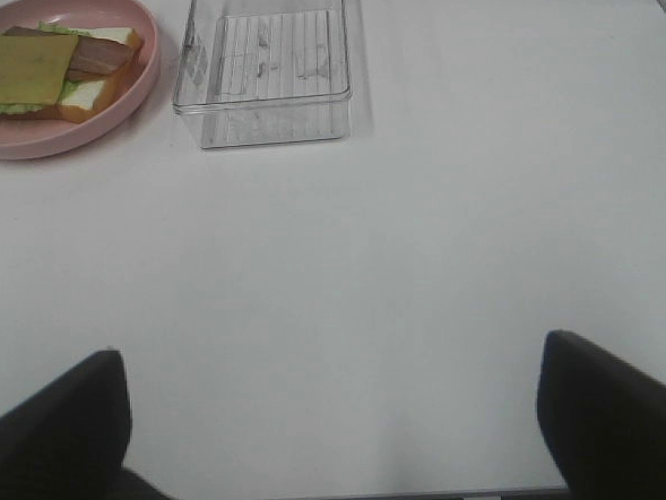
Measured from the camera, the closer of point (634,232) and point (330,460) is point (330,460).
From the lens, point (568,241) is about fifteen inches away.
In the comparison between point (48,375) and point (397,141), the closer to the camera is point (48,375).
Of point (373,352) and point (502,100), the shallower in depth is point (373,352).
